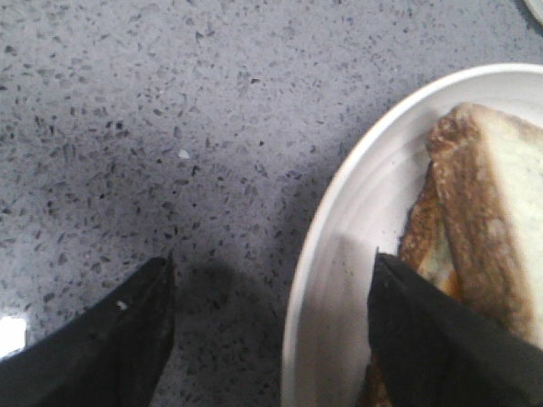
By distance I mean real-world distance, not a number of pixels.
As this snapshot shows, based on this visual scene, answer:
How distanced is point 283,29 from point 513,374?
0.126m

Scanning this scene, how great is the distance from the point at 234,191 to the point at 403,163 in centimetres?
5.9

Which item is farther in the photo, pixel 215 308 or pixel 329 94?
pixel 329 94

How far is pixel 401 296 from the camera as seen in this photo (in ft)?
0.313

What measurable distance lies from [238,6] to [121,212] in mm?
79

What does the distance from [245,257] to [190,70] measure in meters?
0.062

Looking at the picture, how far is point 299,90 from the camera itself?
15.3cm

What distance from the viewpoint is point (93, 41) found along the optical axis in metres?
0.133

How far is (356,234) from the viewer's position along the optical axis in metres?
0.147

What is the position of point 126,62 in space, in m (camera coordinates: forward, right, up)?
(0.135, -0.044, 0.043)

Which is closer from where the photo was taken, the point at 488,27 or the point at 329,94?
the point at 329,94

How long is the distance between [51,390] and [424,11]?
17.6 centimetres

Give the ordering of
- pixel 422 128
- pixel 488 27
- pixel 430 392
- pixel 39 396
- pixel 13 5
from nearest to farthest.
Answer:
1. pixel 39 396
2. pixel 430 392
3. pixel 13 5
4. pixel 422 128
5. pixel 488 27

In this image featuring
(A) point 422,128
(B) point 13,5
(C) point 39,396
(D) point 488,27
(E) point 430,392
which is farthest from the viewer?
(D) point 488,27

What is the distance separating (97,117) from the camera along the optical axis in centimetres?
13.0

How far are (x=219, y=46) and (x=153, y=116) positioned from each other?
33 mm

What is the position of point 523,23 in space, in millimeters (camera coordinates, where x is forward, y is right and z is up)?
(194, 109, 78)

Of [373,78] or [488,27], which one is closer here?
[373,78]

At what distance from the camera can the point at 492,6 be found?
189 millimetres

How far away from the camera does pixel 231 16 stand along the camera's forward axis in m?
0.148

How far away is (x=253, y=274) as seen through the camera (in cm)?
13.9

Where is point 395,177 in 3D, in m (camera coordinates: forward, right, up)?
(0.153, 0.042, 0.009)

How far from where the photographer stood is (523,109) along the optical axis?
16.7cm
